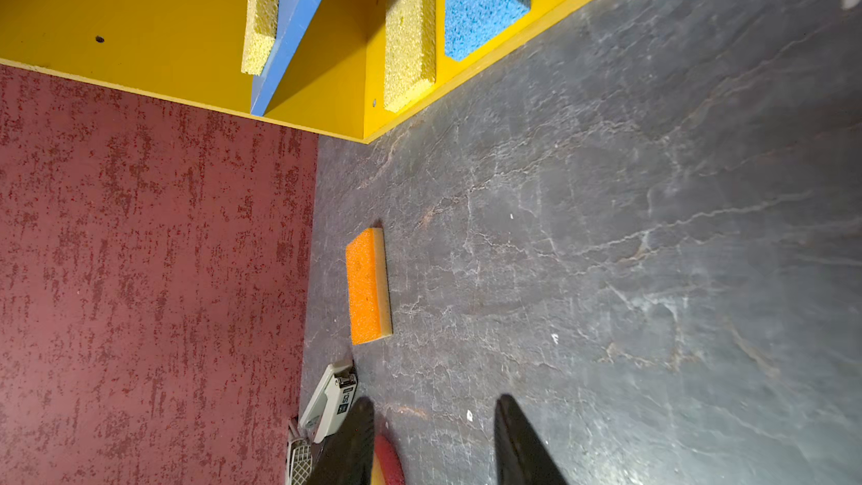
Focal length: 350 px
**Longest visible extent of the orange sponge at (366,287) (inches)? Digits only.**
4.6

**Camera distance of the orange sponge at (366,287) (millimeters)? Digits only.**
396

